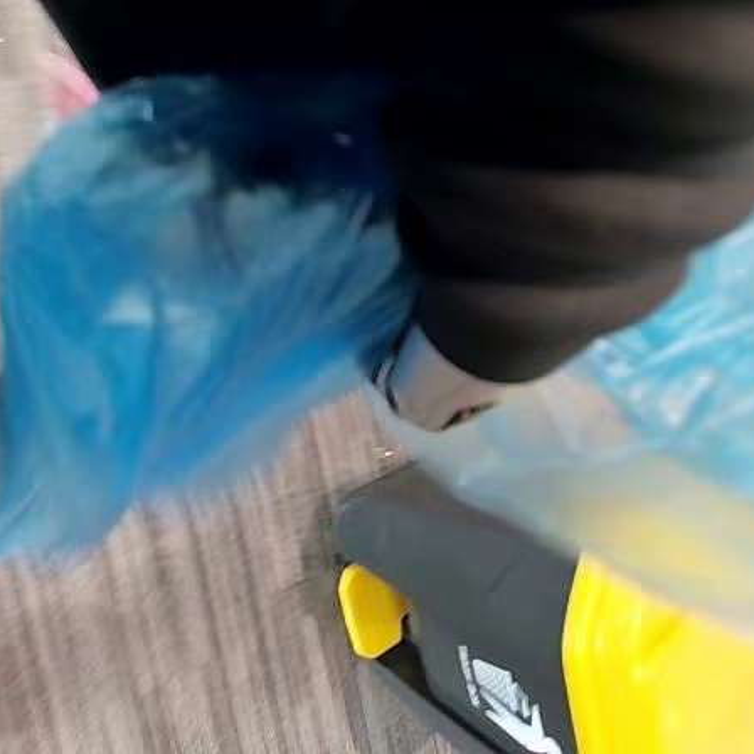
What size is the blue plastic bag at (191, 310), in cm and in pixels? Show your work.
True size ≈ 7.2 cm
Edges: (188, 77), (194, 481)
Apparent size = √((194 - 188)² + (481 - 77)²) = 404 px
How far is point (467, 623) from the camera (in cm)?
42.8
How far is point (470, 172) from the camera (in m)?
0.056
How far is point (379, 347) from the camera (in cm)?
9.5
